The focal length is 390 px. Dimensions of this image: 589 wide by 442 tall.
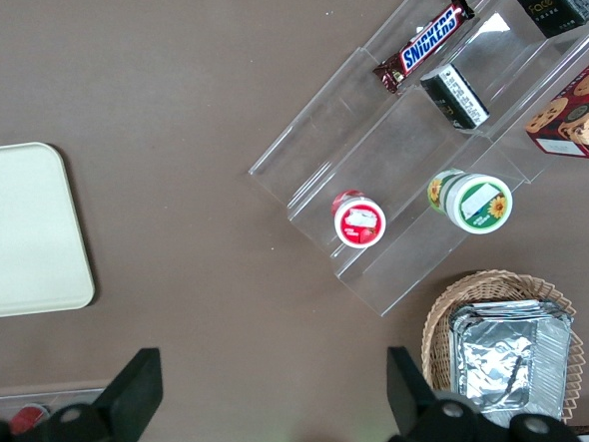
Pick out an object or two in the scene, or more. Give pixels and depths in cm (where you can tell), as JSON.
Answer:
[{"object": "clear acrylic stand", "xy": [375, 169]}, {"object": "red-lidded bottle", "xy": [358, 220], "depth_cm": 41.4}, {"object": "tray", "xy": [20, 233], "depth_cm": 60.5}, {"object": "green gum", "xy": [473, 201], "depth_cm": 34.5}]

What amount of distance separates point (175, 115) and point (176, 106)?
13 mm

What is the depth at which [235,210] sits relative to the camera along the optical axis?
590mm

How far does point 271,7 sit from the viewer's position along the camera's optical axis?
52.5cm

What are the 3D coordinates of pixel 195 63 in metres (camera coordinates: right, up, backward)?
(-0.141, 0.224, -0.544)

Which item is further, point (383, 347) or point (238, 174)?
point (383, 347)

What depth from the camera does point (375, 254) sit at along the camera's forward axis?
0.481 m

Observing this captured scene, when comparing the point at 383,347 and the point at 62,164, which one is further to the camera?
the point at 383,347

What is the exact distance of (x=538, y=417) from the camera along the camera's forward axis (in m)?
0.089

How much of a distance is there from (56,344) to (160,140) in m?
0.392

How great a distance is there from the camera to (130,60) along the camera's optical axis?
21.47 inches

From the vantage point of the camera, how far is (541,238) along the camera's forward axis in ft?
1.923

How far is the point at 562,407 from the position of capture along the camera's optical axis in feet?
1.901

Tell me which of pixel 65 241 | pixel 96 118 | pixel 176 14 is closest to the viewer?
pixel 176 14

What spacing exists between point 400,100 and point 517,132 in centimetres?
17.5

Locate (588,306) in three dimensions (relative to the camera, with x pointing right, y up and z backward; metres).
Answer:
(0.476, -0.139, -0.610)

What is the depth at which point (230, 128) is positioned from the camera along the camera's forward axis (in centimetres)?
56.3

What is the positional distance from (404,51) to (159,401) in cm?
48.9
